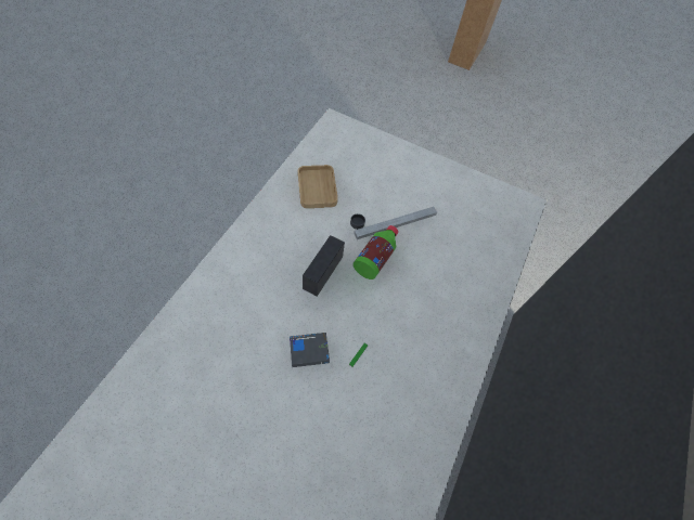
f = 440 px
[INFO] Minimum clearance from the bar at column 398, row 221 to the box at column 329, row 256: 6.6 centimetres
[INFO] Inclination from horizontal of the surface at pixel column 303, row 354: 0°
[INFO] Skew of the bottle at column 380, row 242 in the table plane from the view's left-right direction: 58°
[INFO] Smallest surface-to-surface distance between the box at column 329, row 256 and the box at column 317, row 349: 9.8 centimetres
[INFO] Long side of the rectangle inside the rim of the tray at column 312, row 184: 12.7 centimetres
